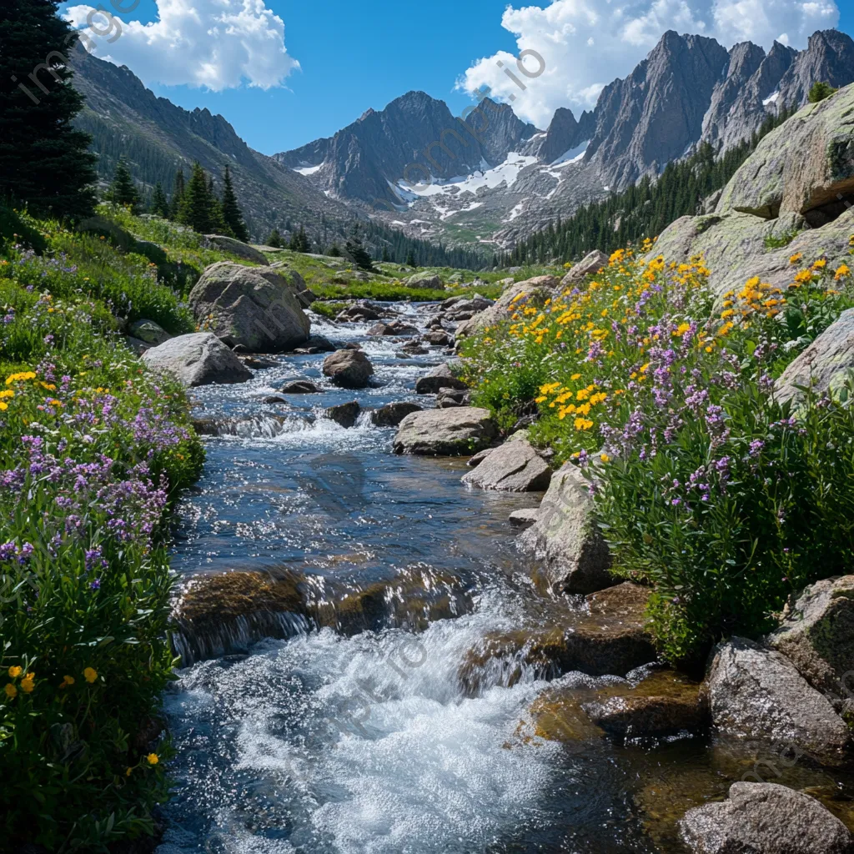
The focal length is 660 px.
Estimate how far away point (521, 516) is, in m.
8.023
